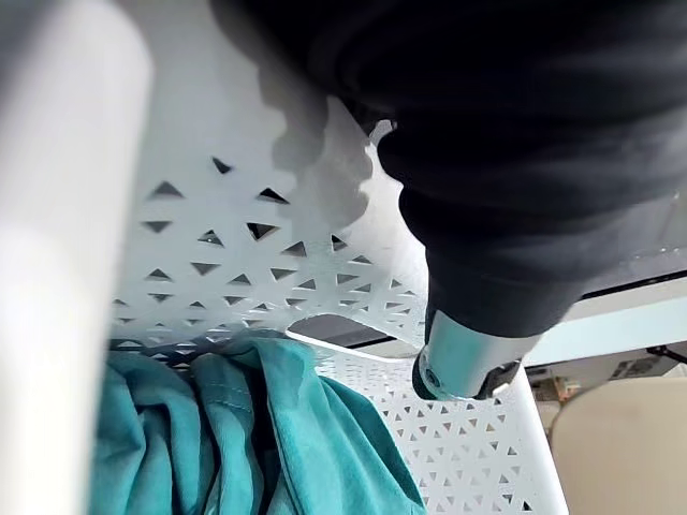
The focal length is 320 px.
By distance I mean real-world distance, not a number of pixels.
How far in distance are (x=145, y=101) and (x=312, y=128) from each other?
3.6 centimetres

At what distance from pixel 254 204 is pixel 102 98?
36 mm

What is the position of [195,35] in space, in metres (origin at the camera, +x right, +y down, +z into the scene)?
(-0.030, -0.045, 0.063)

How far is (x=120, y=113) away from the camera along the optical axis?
0.064 m

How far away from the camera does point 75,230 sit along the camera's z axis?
0.060 metres

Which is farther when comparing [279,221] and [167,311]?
[167,311]

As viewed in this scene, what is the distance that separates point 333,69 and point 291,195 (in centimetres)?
3.3

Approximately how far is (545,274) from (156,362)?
5.73 inches

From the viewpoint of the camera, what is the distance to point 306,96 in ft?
0.242

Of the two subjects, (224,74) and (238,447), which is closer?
(224,74)

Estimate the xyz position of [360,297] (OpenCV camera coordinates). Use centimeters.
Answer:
(0.3, 1.3, 13.8)

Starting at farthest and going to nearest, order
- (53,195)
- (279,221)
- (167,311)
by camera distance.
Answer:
(167,311) → (279,221) → (53,195)

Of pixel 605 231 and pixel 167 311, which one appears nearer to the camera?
pixel 605 231

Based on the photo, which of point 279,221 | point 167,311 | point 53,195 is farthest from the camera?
point 167,311

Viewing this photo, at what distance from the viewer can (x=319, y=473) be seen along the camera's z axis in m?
0.138

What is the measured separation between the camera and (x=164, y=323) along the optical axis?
0.412 feet

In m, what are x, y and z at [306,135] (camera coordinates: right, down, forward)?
(-0.012, -0.033, 0.081)

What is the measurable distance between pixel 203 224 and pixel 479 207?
0.070 meters

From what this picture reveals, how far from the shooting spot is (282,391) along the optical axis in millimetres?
140

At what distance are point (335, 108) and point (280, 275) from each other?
5.6 centimetres

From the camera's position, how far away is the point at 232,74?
69 millimetres

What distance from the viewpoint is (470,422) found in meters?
0.221

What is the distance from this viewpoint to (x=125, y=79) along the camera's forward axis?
2.48 inches
